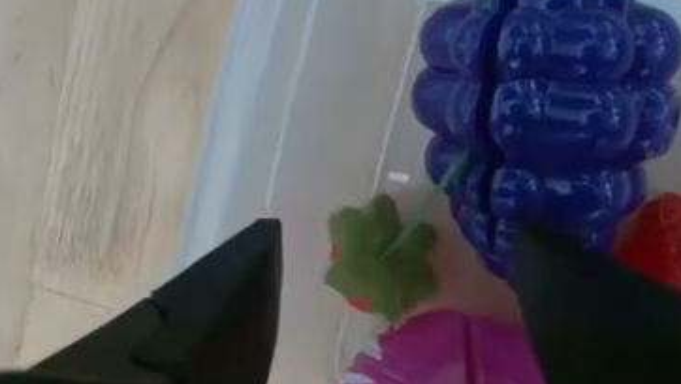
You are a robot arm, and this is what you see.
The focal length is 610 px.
* **side shift to align with the red strawberry at (678,249):** Right: 5.2 cm.
